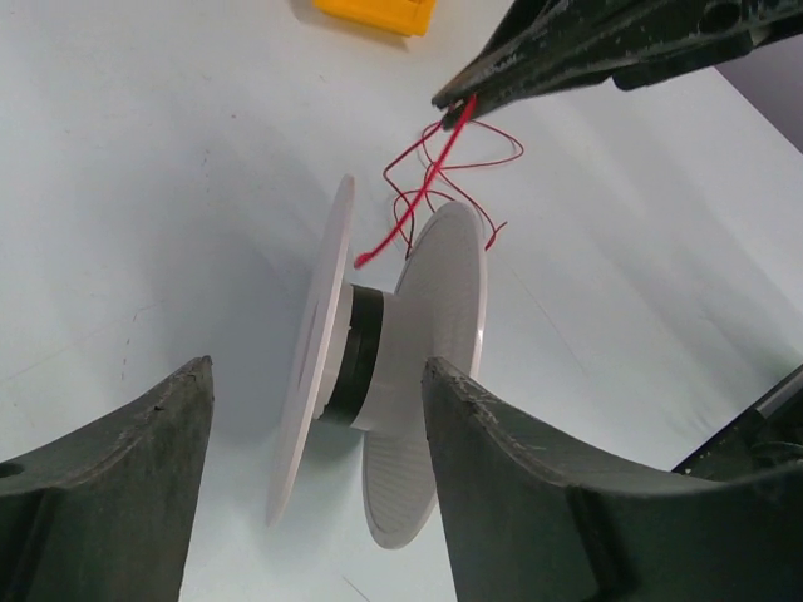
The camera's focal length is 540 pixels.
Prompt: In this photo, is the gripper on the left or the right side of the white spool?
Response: left

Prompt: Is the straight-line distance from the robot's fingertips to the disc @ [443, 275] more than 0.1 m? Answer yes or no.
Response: yes

